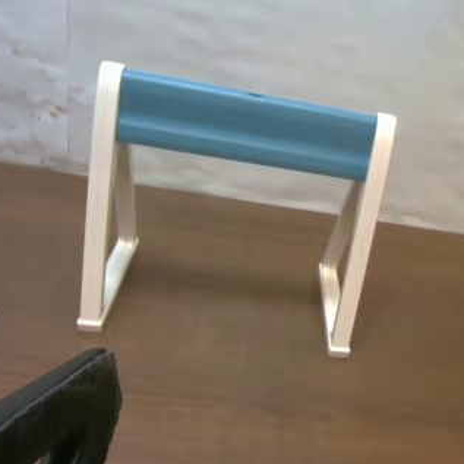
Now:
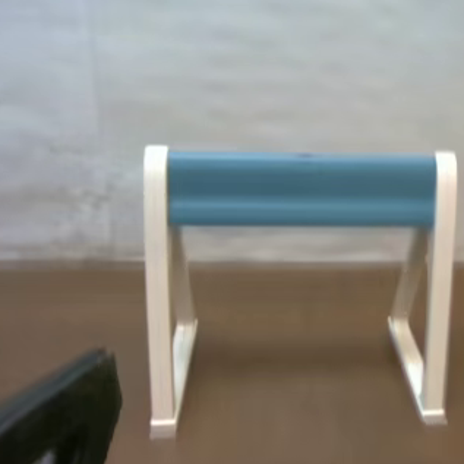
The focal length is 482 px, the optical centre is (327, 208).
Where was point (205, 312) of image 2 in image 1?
[148, 232]
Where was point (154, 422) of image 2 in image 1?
[80, 321]
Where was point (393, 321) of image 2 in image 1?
[323, 266]
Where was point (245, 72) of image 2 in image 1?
[218, 6]
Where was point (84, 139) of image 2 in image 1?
[48, 46]
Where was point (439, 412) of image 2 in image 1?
[346, 350]
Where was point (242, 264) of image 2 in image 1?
[192, 194]
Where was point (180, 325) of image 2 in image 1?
[121, 241]
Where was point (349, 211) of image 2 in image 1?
[288, 154]
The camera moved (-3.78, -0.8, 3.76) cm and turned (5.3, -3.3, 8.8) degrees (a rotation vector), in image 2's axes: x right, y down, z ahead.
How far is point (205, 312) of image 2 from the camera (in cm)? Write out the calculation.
Match in image 1: (148, 232)
Lens distortion: small
Corrected for the turn = (148, 232) rotated by (-5.3, 3.3, -8.8) degrees = (186, 301)
Disparity in x = 186 − 205 = -19 px
Pixels from centre = 186 − 327 = -141 px
Depth = (focal length × move right − pixels from centre × move ahead) / disparity = (482 × (-3.78) − (-141) × 3.76) / (-19) = (-1821.96 − (-530.16)) / (-19) = -1291.8 / (-19) = 68.0 cm
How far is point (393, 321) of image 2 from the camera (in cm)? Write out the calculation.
Match in image 1: (323, 266)
Lens distortion: small
Corrected for the turn = (323, 266) rotated by (-5.3, 3.3, -8.8) degrees = (363, 310)
Disparity in x = 363 − 393 = -30 px
Pixels from centre = 363 − 327 = 36 px
Depth = (focal length × move right − pixels from centre × move ahead) / disparity = (482 × (-3.78) − 36 × 3.76) / (-30) = (-1821.96 − 135.36) / (-30) = -1957.32 / (-30) = 65.2 cm
